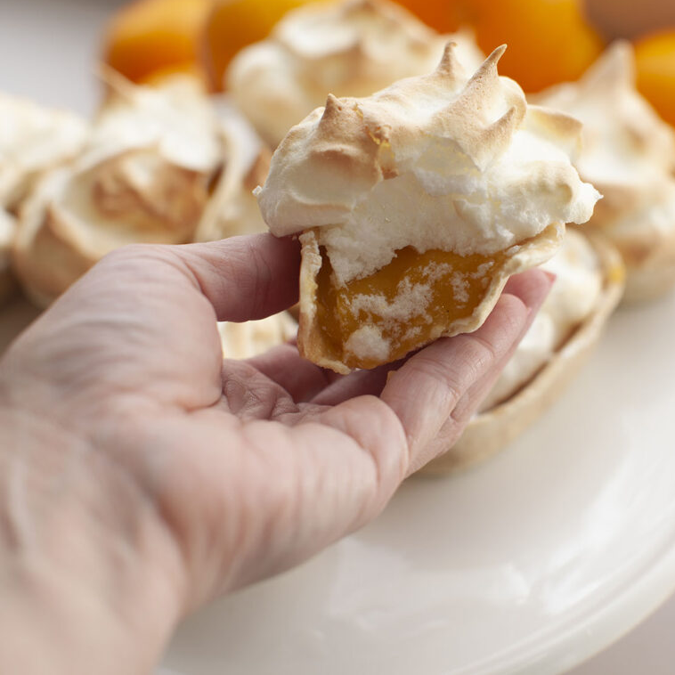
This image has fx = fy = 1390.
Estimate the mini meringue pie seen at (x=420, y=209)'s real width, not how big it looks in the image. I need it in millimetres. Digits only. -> 78
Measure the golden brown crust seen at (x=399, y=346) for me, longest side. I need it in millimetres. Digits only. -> 67
